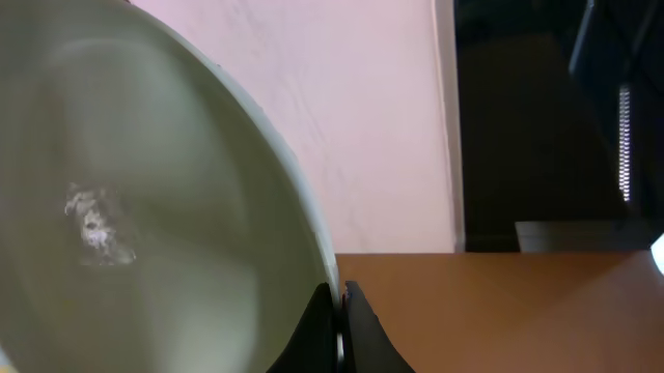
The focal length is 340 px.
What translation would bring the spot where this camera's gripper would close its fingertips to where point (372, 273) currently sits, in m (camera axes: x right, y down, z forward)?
(0.117, 0.200, 0.803)

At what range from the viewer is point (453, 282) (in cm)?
82.1

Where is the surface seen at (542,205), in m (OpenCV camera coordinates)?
(0.472, 0.046, 0.740)

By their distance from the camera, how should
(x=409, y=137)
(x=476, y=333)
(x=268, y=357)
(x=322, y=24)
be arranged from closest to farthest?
(x=268, y=357), (x=322, y=24), (x=409, y=137), (x=476, y=333)

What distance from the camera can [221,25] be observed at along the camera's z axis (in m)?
0.411

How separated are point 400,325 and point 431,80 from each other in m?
0.568

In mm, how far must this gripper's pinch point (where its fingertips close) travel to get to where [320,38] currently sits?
387

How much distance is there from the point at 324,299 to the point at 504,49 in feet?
1.888

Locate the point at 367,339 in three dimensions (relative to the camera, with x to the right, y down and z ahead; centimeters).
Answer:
(0.7, 2.9, 6.3)

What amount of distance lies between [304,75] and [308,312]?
431mm

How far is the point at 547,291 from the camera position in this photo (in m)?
0.752

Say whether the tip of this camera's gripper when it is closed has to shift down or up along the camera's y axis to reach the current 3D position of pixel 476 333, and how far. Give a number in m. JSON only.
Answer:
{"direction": "down", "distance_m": 0.286}

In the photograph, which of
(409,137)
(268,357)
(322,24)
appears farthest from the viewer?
(409,137)

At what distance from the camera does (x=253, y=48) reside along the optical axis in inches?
17.06

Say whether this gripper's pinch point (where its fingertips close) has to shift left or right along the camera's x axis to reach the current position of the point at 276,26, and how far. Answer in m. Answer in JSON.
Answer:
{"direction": "left", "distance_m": 0.063}

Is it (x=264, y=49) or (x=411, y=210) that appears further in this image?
(x=411, y=210)

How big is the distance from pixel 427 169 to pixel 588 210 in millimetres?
409

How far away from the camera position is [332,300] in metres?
0.082

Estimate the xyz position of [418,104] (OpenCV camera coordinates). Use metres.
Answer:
(0.132, -0.119, 0.494)

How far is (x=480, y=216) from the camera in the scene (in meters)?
0.787

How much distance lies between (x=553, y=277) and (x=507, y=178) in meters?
0.281

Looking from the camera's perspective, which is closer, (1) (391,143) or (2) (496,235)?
(1) (391,143)

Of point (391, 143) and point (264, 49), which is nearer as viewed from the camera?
point (264, 49)

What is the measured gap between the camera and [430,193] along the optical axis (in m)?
0.682

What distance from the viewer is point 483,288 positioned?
0.793 metres

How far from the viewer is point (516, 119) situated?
0.597 metres

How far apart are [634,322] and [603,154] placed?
1.118ft
